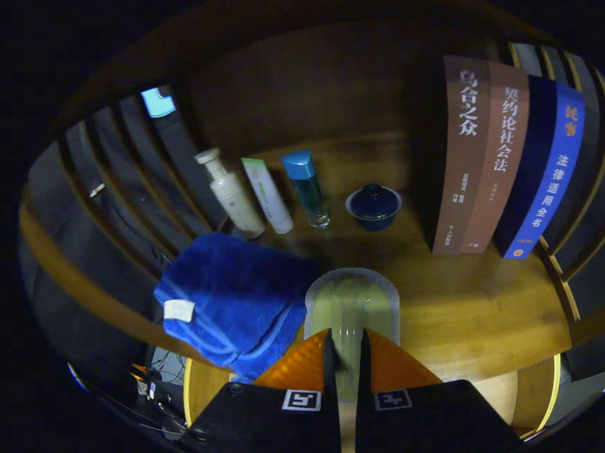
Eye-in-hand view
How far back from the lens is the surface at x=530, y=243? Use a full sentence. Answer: The camera is separated from the surface at x=530, y=243 by 6.5 inches.
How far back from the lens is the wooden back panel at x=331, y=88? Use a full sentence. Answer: The camera is separated from the wooden back panel at x=331, y=88 by 10.2 inches.
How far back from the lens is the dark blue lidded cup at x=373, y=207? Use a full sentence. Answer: The camera is separated from the dark blue lidded cup at x=373, y=207 by 10.9 inches.
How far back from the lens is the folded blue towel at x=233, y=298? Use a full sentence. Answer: The camera is separated from the folded blue towel at x=233, y=298 by 8.6 inches.
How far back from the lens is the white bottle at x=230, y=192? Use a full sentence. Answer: The camera is separated from the white bottle at x=230, y=192 by 12.6 inches.
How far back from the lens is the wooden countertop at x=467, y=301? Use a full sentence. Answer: The camera is separated from the wooden countertop at x=467, y=301 by 7.3 inches.
